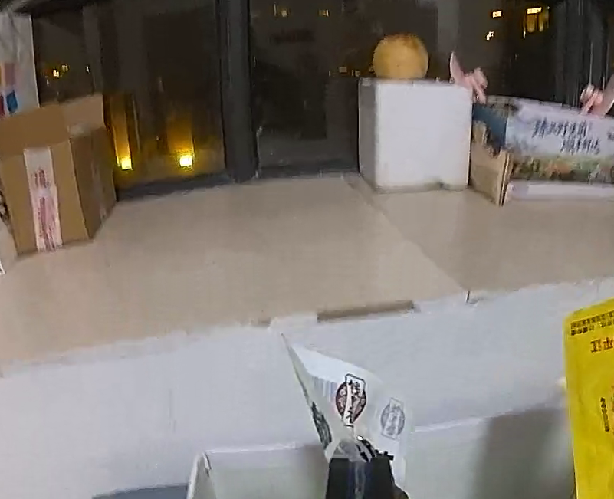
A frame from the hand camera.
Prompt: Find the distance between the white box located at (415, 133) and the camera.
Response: about 0.730 m

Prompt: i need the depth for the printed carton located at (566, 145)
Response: about 0.699 m

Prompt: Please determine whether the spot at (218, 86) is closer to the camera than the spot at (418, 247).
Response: no

